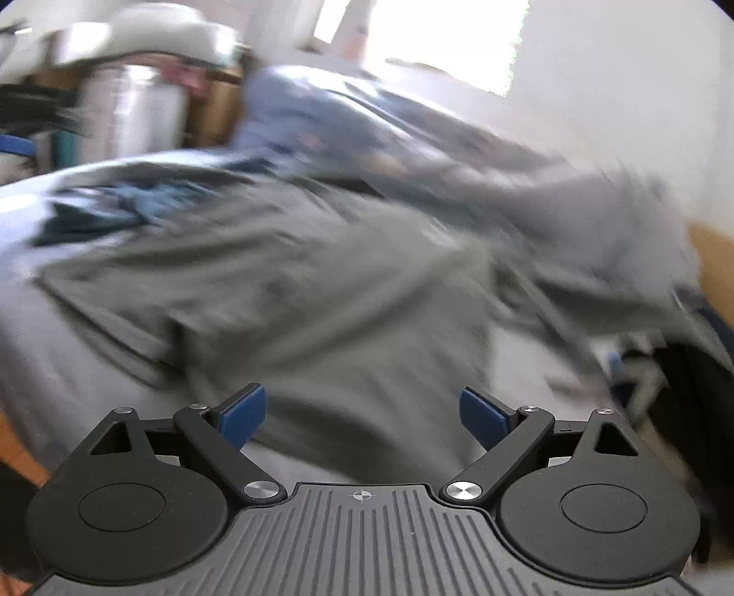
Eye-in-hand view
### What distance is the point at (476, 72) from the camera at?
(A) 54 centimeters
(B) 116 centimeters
B

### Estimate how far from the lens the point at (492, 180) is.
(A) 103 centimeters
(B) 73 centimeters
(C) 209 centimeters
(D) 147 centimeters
B

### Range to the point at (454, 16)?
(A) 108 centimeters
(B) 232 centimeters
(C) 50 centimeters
A

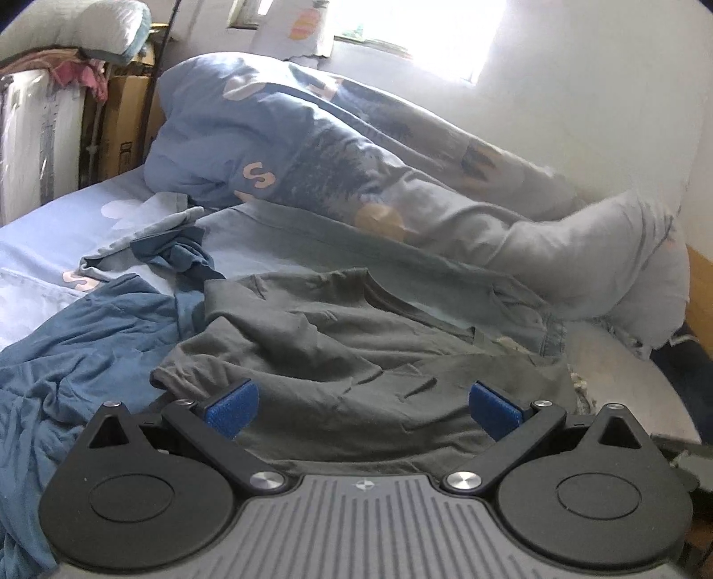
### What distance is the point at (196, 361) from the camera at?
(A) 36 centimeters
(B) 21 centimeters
B

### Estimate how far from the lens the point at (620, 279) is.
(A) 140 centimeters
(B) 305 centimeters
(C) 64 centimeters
C

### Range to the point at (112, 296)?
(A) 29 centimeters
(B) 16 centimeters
A

